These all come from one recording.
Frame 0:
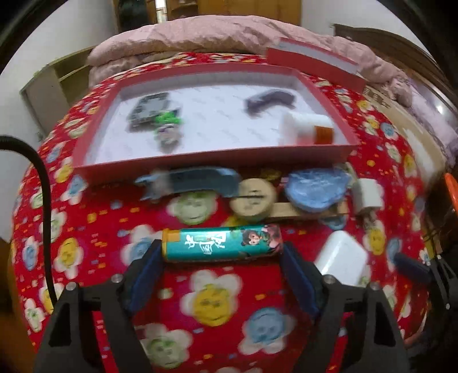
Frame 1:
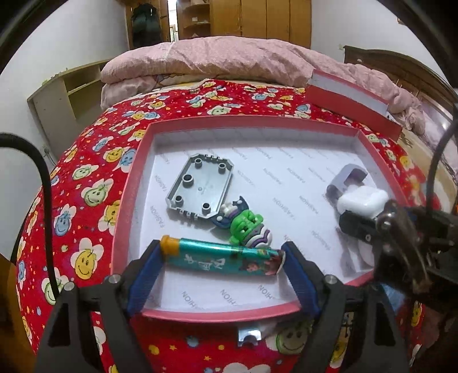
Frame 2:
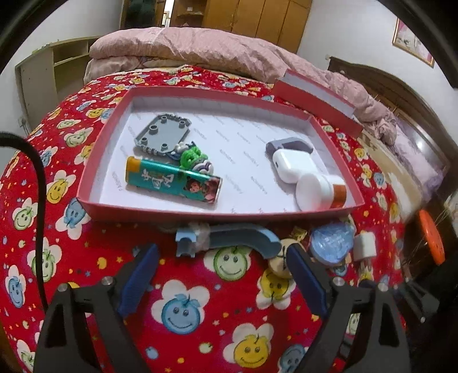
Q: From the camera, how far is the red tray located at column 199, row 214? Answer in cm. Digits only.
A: 11
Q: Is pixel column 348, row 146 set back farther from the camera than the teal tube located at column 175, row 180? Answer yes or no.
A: yes
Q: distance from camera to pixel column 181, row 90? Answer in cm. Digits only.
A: 20
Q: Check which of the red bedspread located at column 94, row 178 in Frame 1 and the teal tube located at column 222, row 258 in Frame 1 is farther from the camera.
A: red bedspread
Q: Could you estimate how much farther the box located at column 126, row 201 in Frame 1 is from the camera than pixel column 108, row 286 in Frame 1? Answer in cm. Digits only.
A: 5
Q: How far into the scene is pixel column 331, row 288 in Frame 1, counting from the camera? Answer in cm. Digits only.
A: 6
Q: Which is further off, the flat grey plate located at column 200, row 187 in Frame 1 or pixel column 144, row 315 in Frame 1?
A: flat grey plate located at column 200, row 187 in Frame 1
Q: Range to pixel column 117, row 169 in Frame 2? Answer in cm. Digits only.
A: 14
